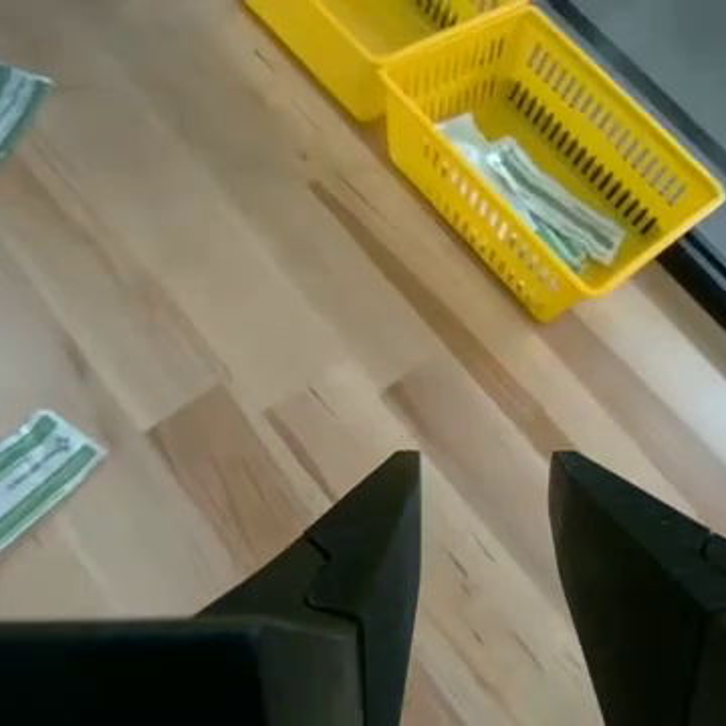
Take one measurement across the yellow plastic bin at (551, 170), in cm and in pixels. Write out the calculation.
Actual span ~ 11.4 cm
Edge pixels: (451, 226), (611, 81)
Span in pixels = sqrt((611 - 451)**2 + (226 - 81)**2) = 216 px
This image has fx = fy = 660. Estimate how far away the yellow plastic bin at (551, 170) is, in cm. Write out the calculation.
Distance from the camera = focal length * actual span / span in pixels = 660 * 11.4 / 216 = 34.8 cm
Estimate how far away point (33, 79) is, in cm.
32.5
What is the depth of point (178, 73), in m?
0.35
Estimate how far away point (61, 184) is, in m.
0.30
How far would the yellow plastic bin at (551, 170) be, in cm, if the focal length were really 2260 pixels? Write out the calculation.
Distance from the camera = focal length * actual span / span in pixels = 2260 * 11.4 / 216 = 119.3 cm
